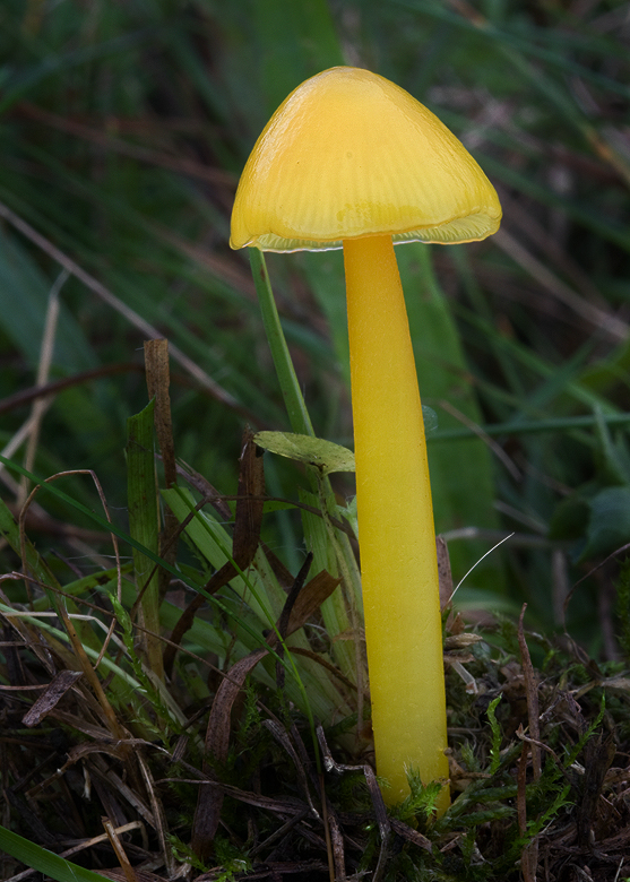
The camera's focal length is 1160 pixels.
Operator: I want to know how far the brown dead leaf at (51, 697) is from the camera. Measure in cm. Just the number.
Robot: 10.4
Operator: Would you say the bell-shaped cap at (359, 171) sits under 6 centimeters away from the camera?
Robot: No
Operator: distance from the bell-shaped cap at (359, 171) to the yellow stalk at (394, 525) in cm? Just the number.
Robot: 3.2
Operator: Does the yellow stalk fall at a range of less than 7 centimeters from the camera?
Robot: No
Operator: Check whether the distance from the camera to the point at (372, 273) exceeds 21 centimeters.
Robot: No
Operator: The brown dead leaf at (51, 697) and the point at (322, 204): distance in cm? Just the number.
Robot: 5.0
